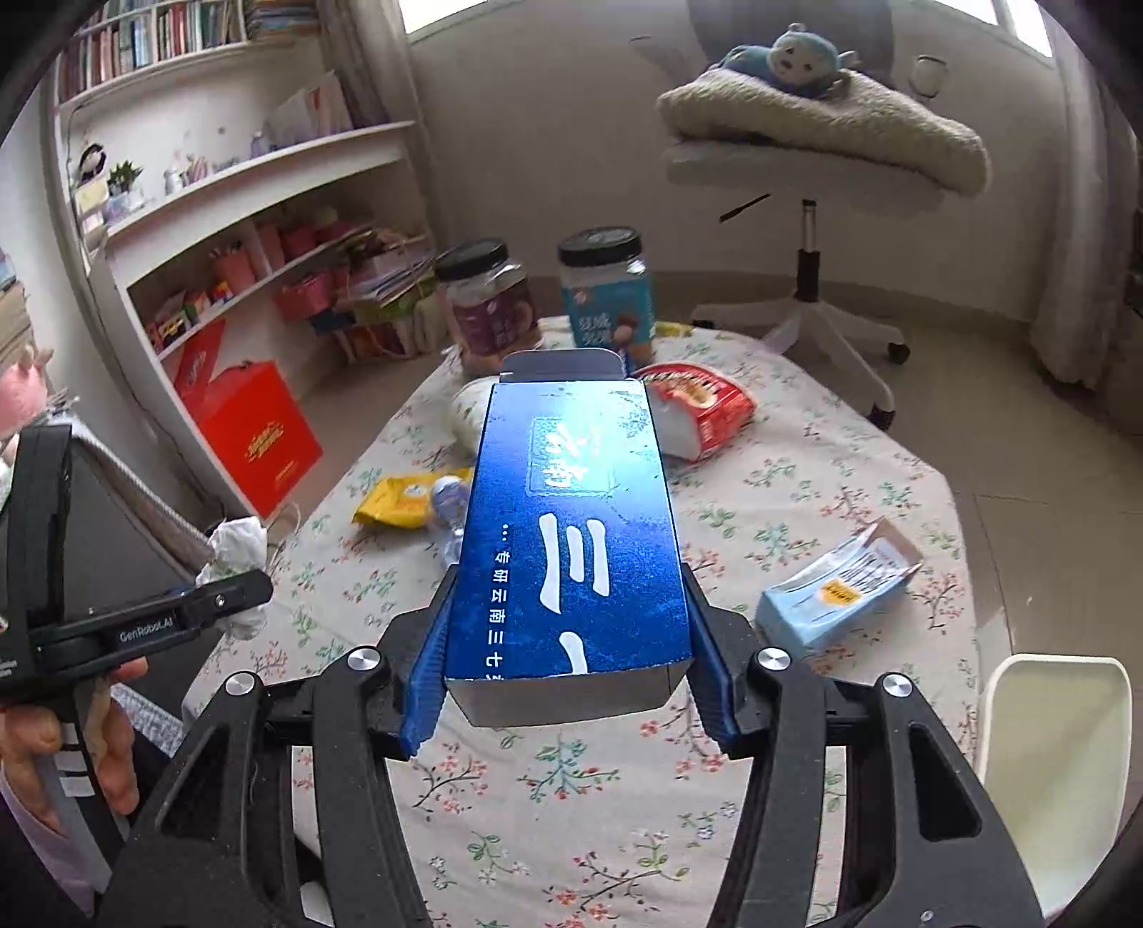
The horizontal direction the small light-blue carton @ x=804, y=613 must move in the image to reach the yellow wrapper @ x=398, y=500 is left.
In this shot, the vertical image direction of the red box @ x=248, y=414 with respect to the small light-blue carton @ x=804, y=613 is up.
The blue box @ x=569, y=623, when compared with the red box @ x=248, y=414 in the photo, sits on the right.
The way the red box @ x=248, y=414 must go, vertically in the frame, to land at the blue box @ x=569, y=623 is down.
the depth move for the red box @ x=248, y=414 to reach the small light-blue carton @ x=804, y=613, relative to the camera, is closer
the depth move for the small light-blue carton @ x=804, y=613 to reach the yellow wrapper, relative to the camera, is farther
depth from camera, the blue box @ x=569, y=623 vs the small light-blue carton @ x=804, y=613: closer
